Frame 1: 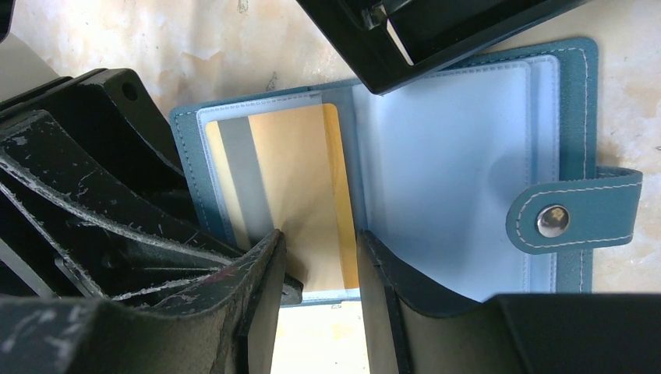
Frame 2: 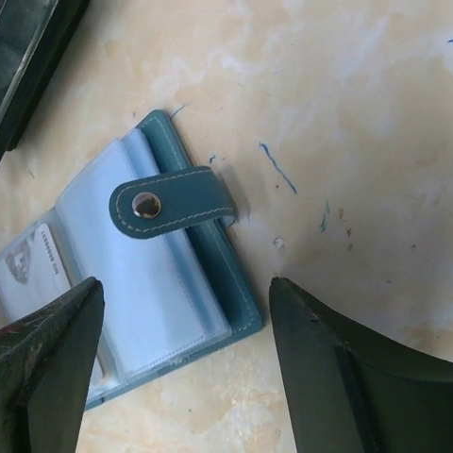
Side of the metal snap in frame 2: left.
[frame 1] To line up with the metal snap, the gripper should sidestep right.
